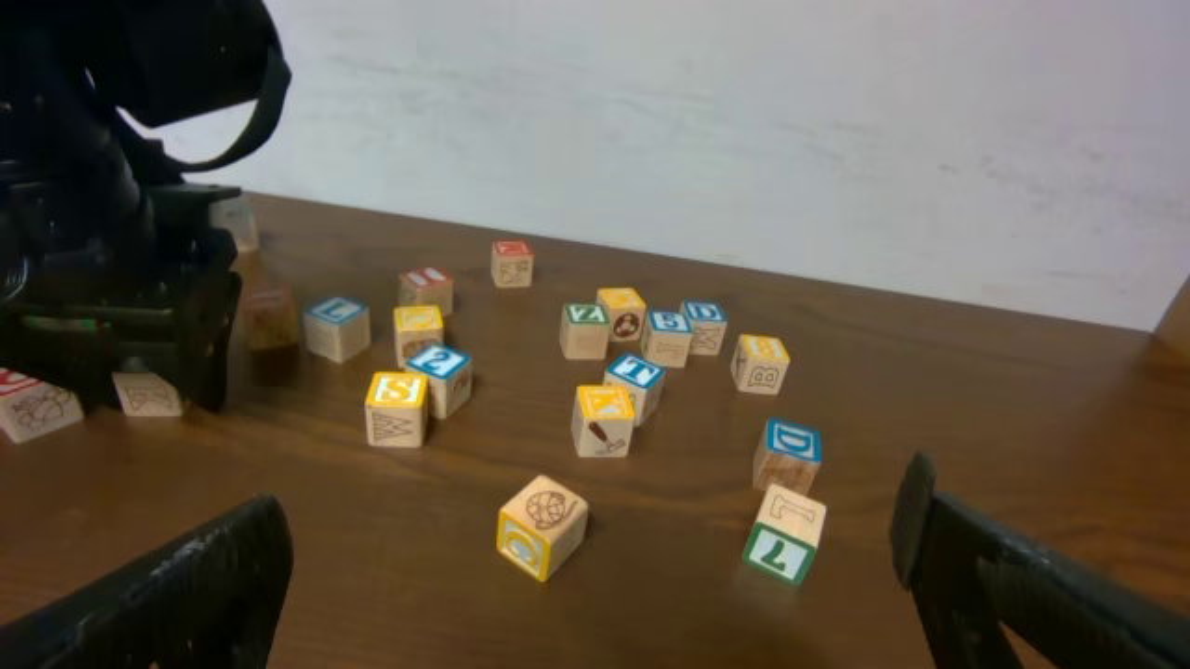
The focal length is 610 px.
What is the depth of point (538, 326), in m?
0.470
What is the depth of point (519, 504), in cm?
27.3
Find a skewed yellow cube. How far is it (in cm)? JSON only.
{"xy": [543, 513], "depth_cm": 27.1}
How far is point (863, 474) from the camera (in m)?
0.370
